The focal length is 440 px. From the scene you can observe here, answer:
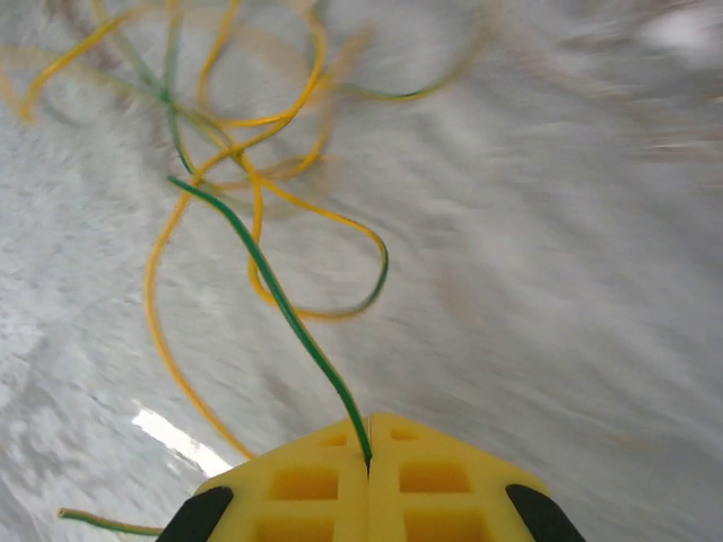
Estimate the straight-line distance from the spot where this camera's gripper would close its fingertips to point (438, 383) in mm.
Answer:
39

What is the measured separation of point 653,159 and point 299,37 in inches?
4.63

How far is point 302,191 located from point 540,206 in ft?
0.238

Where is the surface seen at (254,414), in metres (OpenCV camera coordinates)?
(-0.031, 0.041, 0.127)

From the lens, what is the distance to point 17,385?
0.428ft

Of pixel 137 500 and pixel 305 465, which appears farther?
pixel 137 500

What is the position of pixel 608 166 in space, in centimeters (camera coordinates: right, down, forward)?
(7.5, -3.2, 13.4)

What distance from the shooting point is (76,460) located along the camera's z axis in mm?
127

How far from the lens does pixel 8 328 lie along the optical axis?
13.3 cm

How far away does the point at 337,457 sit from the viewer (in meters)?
0.073

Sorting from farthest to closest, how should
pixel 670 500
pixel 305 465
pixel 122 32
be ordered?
pixel 122 32 > pixel 670 500 > pixel 305 465

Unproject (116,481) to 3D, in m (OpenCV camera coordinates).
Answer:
(-0.071, 0.060, 0.126)

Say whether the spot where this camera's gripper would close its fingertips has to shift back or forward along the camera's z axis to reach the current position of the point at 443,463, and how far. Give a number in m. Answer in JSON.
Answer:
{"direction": "back", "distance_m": 0.022}

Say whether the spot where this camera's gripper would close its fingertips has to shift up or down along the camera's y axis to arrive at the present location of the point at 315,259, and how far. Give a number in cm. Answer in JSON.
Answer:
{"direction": "up", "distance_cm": 3.9}

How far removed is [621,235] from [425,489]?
0.328 ft

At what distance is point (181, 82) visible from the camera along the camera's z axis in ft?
0.467

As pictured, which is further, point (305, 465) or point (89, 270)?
point (89, 270)

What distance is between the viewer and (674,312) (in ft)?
0.417

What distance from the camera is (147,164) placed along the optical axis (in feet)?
0.455

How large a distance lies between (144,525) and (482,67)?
0.171 meters

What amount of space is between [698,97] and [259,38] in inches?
5.53

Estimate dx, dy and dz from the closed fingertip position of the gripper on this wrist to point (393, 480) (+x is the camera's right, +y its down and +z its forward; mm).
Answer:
(4, -4, -27)

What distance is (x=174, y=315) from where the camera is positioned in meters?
0.132

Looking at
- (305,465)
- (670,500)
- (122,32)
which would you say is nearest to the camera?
(305,465)

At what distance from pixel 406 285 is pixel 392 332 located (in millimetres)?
15

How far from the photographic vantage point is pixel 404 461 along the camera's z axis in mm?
71
